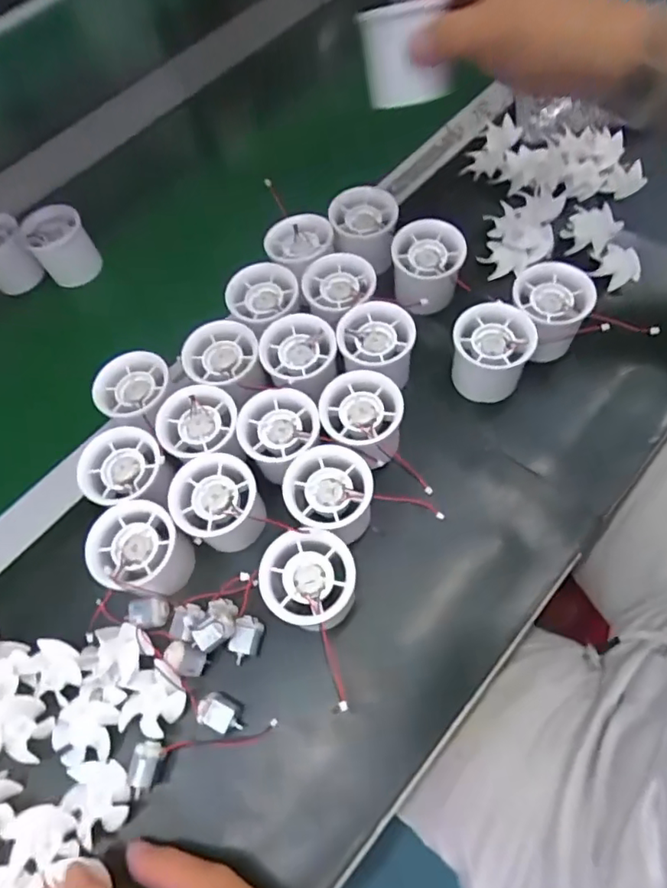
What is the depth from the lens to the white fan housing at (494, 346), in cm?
41.6
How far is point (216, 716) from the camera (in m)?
0.335
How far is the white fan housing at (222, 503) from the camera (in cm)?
38.4
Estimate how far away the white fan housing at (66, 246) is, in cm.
53.1
